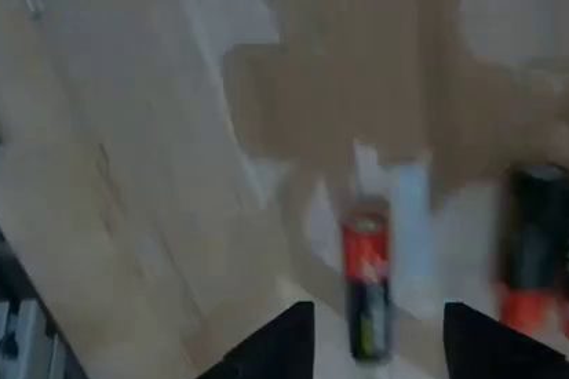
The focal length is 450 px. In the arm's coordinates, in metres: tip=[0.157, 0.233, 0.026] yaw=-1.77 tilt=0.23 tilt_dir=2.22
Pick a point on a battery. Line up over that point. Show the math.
Battery: pixel (365, 228)
Where the gripper would land: (385, 270)
Error right in the image ≈ -0.007 m
Error up in the image ≈ 0.011 m
Image right, in the arm's axes = (cos(yaw), sin(yaw)) = (cos(-1.77), sin(-1.77)) = (-0.198, -0.980)
Image up, in the arm's axes = (-sin(yaw), cos(yaw)) = (0.980, -0.198)
Move = error right · image right + error up · image up = -0.007 · (-0.198, -0.980) + 0.011 · (0.980, -0.198) = (0.012, 0.005) m
New position = tip + move = (0.157, 0.233) + (0.012, 0.005) = (0.169, 0.238) m
Distance to move = √(0.012² + 0.005²) = 0.013 m
Lined up before the move (within 0.02 m)? 0.013 < 0.02, so yes
